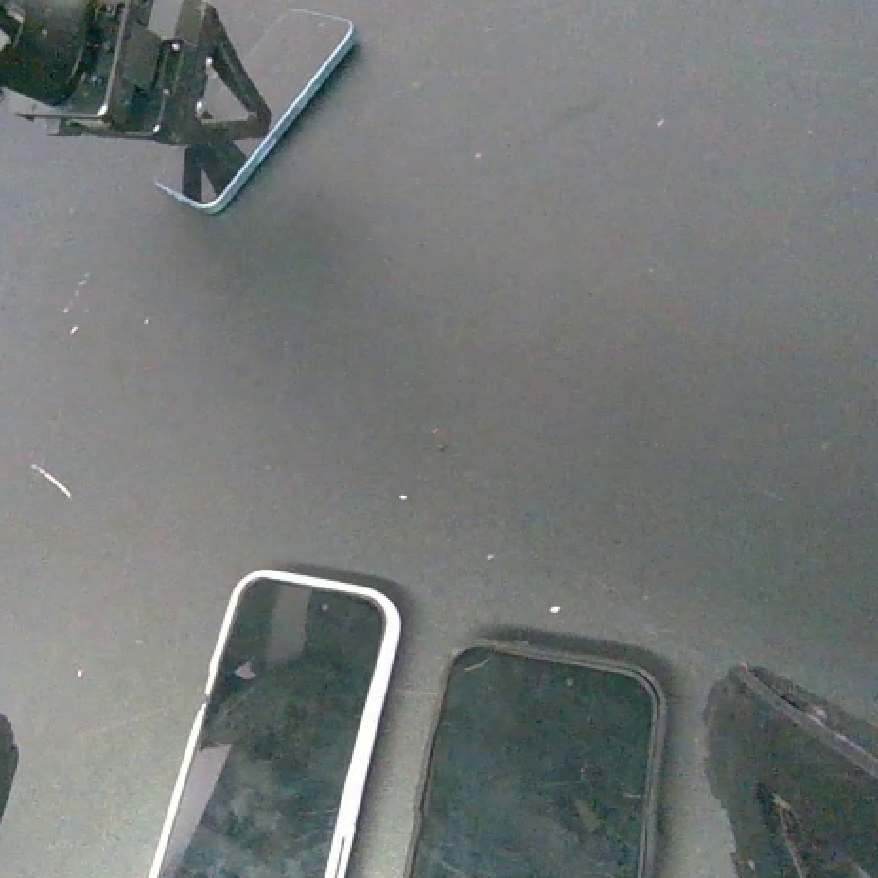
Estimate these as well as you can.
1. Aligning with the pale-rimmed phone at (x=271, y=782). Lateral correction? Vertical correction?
1.2 inches to the left, 6.4 inches down.
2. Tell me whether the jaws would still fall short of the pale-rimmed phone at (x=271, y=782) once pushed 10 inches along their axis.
No.
